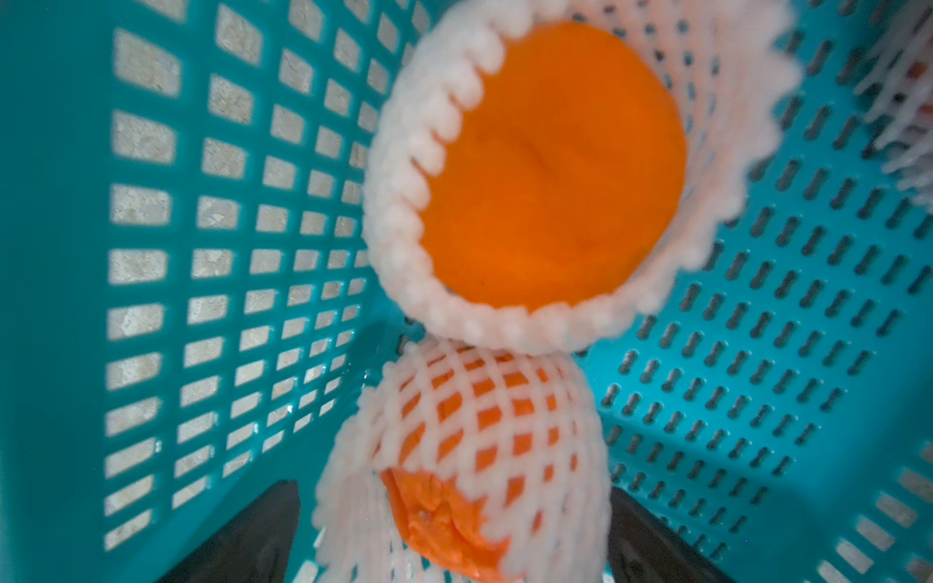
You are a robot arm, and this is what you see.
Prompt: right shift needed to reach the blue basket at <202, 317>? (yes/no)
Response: no

